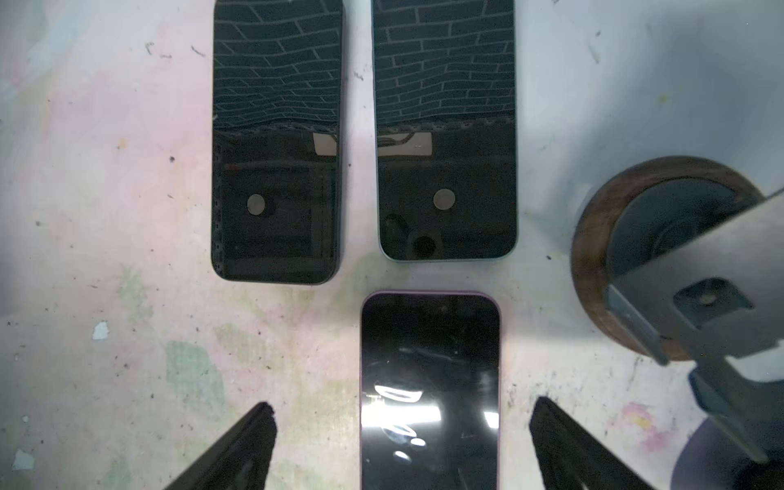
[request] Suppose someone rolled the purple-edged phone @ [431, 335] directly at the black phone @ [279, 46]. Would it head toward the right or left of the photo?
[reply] left
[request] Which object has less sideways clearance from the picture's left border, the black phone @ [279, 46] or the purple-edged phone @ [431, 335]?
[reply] the black phone
